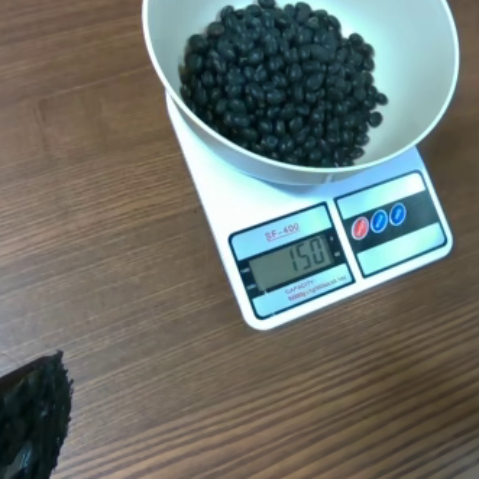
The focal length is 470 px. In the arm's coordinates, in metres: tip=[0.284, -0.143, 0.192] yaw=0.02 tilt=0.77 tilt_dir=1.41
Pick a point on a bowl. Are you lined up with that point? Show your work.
Bowl: pixel (420, 96)
Spot straight below the gripper: (239, 371)
Error right in the image: about 0.095 m
Error up in the image: about 0.156 m
Image right, in the arm's axes = (cos(yaw), sin(yaw)) = (cos(0.02), sin(0.02)) = (1.000, 0.020)
Image up, in the arm's axes = (-sin(yaw), cos(yaw)) = (-0.020, 1.000)
Move = error right * image right + error up * image up = 0.095 * (1.000, 0.020) + 0.156 * (-0.020, 1.000) = (0.092, 0.158) m
New position = tip + move = (0.284, -0.143) + (0.092, 0.158) = (0.376, 0.015) m
Distance to move = sqrt(0.092^2 + 0.158^2) = 0.183 m
Lined up (within 0.02 m)? 0.183 >= 0.02, so no
